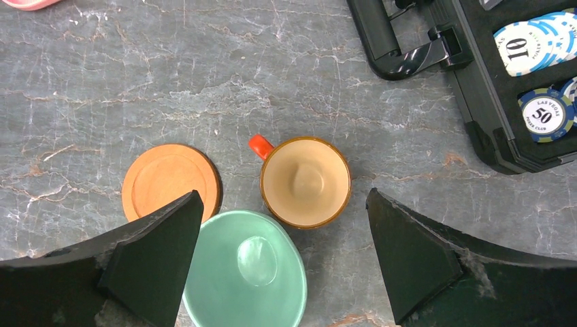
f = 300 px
Prompt: left or right: the brown cup near (305, 175) position relative to gripper in the image?
Response: Right.

Prompt: With the teal cup near (245, 287) held still, would the gripper need to move right to line up with it? (yes/no)
Response: No.

Prompt: quick one: in the image, would the brown cup near (305, 175) go down or up to get to the teal cup near (245, 287)?
Response: Down.

